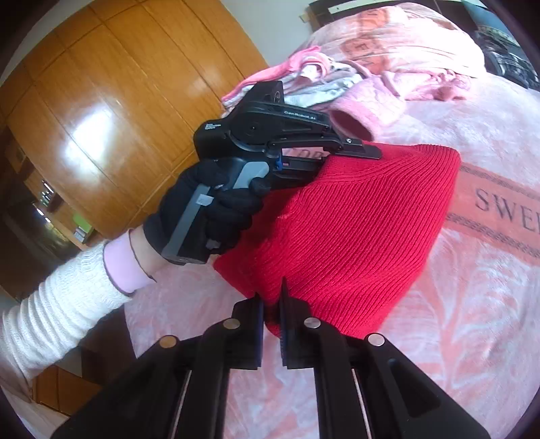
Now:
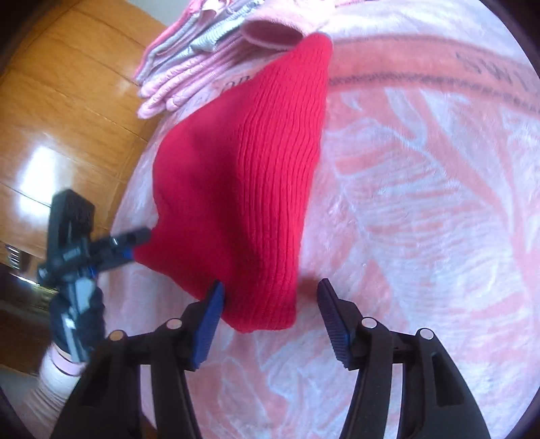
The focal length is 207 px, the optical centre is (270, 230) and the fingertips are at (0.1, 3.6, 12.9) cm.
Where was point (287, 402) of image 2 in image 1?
[283, 385]
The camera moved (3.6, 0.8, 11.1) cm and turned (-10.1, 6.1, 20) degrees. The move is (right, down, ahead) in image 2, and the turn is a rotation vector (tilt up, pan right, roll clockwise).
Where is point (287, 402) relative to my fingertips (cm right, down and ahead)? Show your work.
Match in image 1: (283, 385)
Lens distortion: large, but it mostly cancels out here
With the camera's turn undone = (283, 385) rotated by (10.1, -6.1, -20) degrees = (302, 325)
Parallax in y = 325 - 402 = -77 px
Pixels from centre = 325 - 230 = 95 px
Depth = (focal length * move down - pixels from centre * move ahead) / parallax = (207 * 0.8 - 95 * 11.1) / (-77) = (165.6 - 1054.5) / (-77) = -888.9 / (-77) = 11.5 cm
Right of the camera: about 1.3 cm
Down from the camera: about 12.9 cm
Offset = (right, down, depth) - fingertips = (1.3, 12.9, 11.5) - (0.1, 3.6, 12.9) = (1.2, 9.3, -1.4) cm
Between the fingers? no
